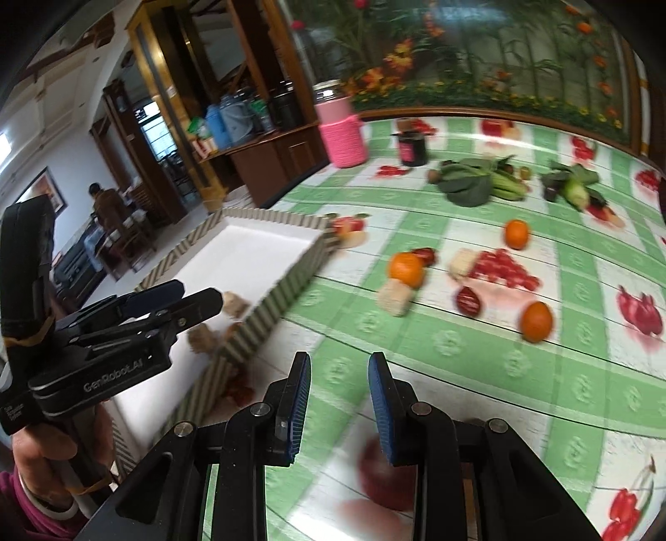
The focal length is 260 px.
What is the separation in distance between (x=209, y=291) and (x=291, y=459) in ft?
0.405

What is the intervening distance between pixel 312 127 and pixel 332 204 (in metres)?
1.194

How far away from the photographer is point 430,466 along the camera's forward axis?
52 millimetres

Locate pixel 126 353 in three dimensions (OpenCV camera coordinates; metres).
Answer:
(-0.092, 0.025, 0.084)

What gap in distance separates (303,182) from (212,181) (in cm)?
183.2

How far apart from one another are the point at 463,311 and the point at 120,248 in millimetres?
3471

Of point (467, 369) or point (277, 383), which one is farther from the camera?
point (467, 369)

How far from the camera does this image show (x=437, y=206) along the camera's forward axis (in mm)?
305

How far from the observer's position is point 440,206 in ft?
0.999

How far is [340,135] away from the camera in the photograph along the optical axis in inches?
16.57

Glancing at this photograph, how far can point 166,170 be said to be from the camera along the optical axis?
310.9 centimetres

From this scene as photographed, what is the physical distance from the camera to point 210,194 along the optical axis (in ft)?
6.540

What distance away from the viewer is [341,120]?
0.400 metres

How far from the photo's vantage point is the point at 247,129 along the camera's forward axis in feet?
4.163

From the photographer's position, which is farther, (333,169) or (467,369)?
(333,169)

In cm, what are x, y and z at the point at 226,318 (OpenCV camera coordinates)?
(-11.8, 2.4, 25.8)

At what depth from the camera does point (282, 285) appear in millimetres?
232

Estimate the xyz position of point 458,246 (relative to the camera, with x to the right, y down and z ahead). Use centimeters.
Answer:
(13.1, -5.3, 24.8)

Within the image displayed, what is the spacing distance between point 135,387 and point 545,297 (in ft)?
1.458

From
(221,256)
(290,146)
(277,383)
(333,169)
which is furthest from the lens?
(290,146)

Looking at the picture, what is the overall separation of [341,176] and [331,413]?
42.0 centimetres

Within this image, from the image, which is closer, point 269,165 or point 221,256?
point 221,256

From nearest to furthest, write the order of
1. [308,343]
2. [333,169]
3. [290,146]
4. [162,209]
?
1. [308,343]
2. [333,169]
3. [290,146]
4. [162,209]
